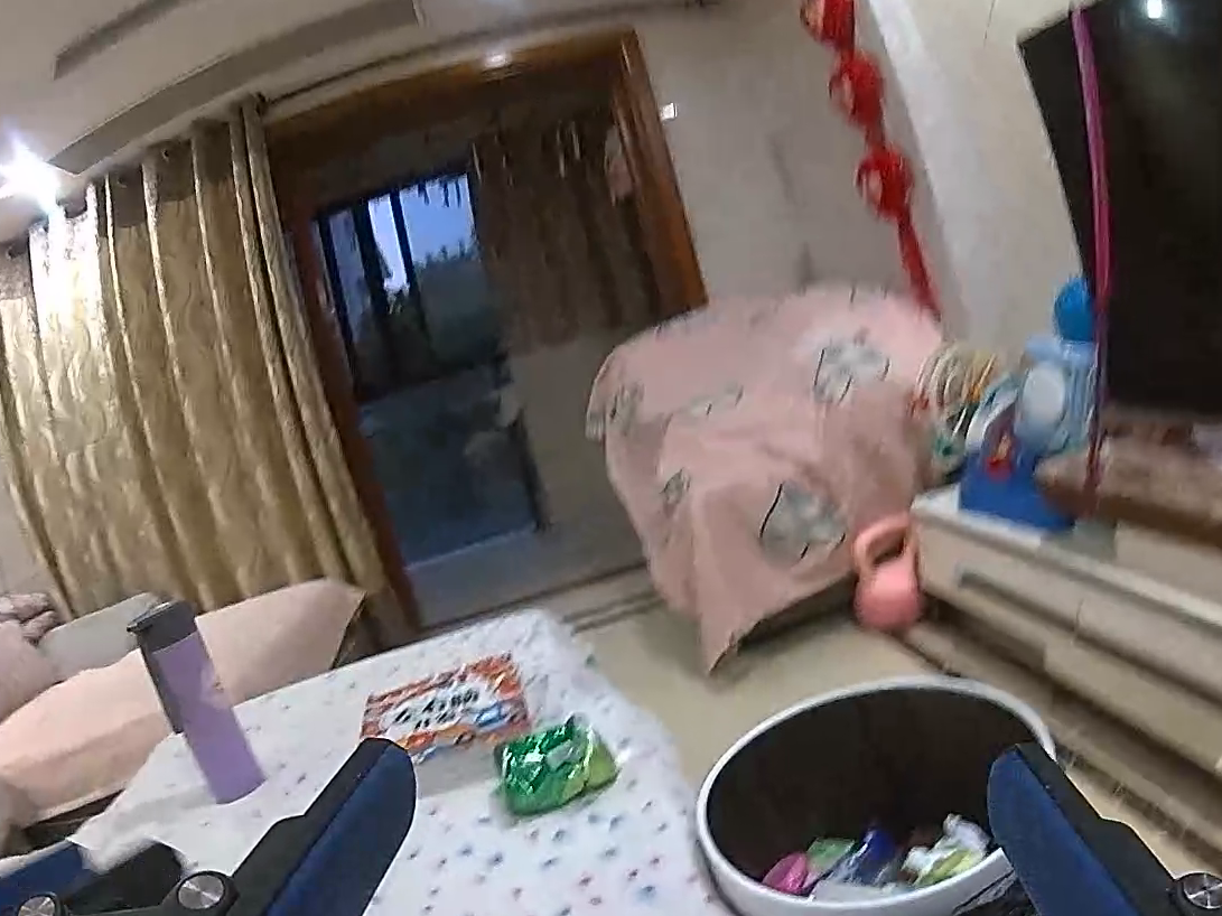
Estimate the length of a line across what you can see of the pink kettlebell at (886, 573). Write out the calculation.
Real size: about 27.2 cm
Edge pixels: (885, 519), (889, 632)
Size in the image = sqrt((889 - 885)^2 + (632 - 519)^2) = 113 px
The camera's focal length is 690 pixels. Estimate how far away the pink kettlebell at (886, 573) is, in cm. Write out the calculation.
Depth = focal length * real size / size in the image = 690 * 27.2 / 113 = 166.1 cm
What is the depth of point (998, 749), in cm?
38.0
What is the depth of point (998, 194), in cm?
136.4
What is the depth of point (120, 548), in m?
1.976
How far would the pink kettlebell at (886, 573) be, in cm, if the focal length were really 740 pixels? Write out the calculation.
Depth = focal length * real size / size in the image = 740 * 27.2 / 113 = 178.1 cm
